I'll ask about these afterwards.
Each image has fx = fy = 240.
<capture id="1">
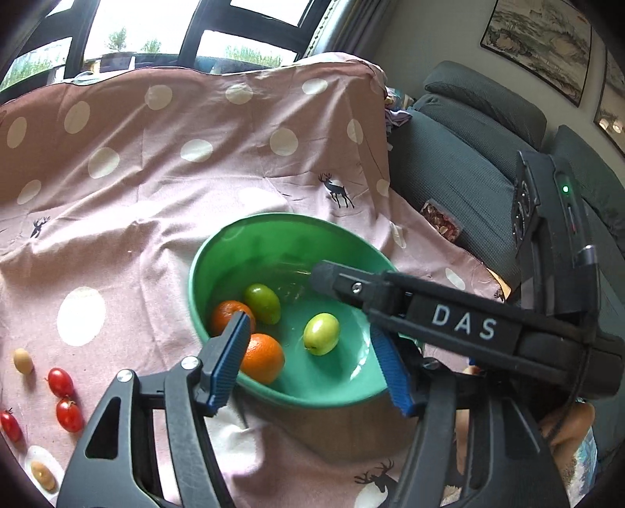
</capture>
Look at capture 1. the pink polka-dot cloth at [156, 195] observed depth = 32.3 centimetres
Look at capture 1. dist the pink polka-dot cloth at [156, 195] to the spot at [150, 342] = 25.9 centimetres
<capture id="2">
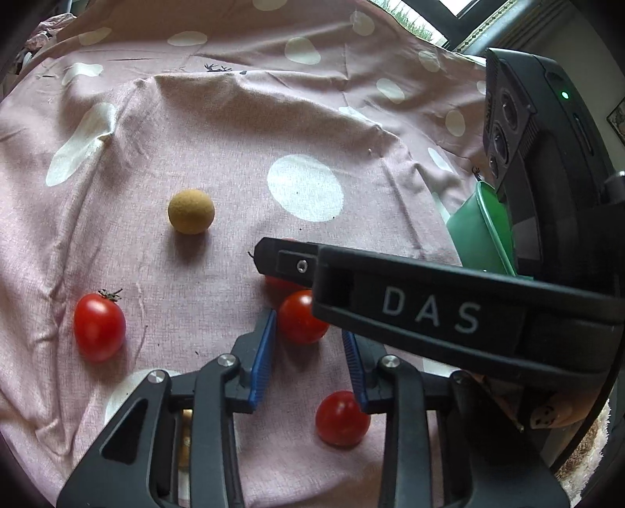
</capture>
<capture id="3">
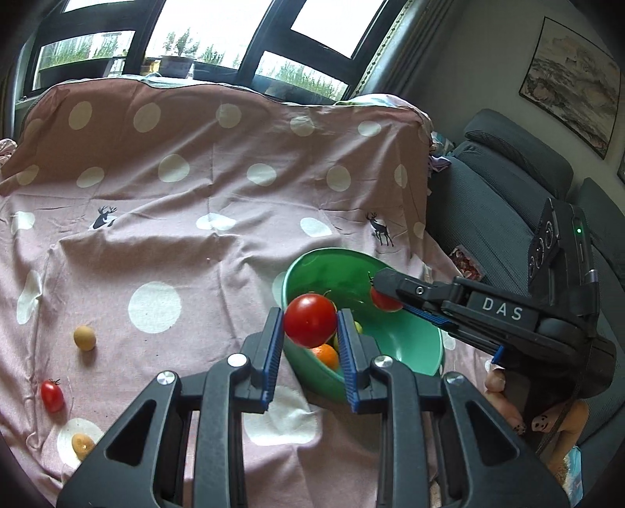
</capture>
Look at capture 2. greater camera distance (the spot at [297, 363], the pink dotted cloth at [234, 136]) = the pink dotted cloth at [234, 136]
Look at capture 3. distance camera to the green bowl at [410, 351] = 28.9 centimetres
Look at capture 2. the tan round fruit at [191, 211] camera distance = 11.4 centimetres
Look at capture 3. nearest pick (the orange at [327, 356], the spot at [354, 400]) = the spot at [354, 400]
